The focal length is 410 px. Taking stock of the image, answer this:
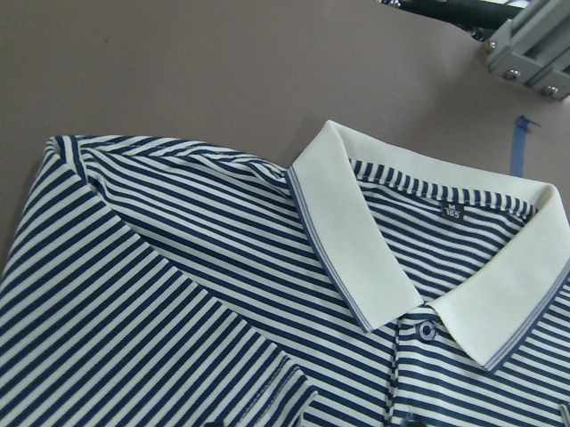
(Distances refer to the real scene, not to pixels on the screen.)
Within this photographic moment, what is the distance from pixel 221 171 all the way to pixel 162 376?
4.24 inches

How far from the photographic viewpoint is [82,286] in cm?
19.0

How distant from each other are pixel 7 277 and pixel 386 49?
26.8 cm

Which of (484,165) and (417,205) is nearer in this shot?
(417,205)

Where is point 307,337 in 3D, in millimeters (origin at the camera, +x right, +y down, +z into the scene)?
(11, 62, 210)

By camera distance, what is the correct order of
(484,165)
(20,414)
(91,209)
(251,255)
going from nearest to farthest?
(20,414) < (91,209) < (251,255) < (484,165)

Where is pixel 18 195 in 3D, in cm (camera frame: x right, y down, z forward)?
(-13.2, -1.0, 20.5)

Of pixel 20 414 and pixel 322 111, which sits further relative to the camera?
pixel 322 111

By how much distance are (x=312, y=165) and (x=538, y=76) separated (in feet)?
0.631

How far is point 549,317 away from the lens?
0.818 feet

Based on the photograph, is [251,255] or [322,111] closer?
[251,255]

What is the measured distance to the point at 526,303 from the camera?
0.796 feet

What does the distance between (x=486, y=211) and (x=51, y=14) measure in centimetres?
28.8

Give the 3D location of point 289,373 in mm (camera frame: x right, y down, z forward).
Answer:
(2, 75, 197)

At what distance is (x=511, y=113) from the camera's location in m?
0.300

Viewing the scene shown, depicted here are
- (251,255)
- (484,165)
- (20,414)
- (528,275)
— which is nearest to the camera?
(20,414)

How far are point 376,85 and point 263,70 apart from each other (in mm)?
77

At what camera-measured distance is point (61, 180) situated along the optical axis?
0.197 meters

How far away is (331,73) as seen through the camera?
275mm

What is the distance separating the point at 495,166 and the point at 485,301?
0.318ft

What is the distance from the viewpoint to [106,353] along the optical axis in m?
0.183

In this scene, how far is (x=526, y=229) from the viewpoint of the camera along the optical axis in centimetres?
25.6

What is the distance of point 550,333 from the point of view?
24.5 centimetres
